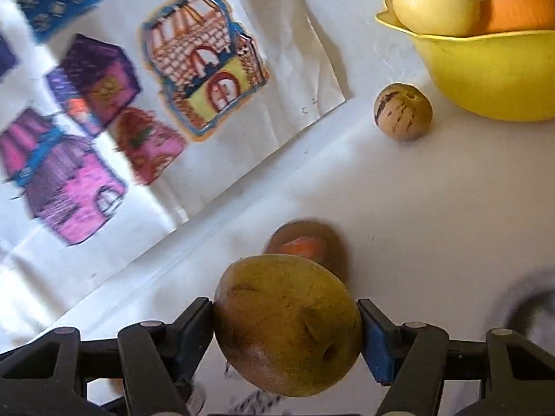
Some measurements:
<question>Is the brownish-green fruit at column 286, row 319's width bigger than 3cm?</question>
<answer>Yes.</answer>
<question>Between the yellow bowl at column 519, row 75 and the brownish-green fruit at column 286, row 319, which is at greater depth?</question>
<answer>The yellow bowl.</answer>
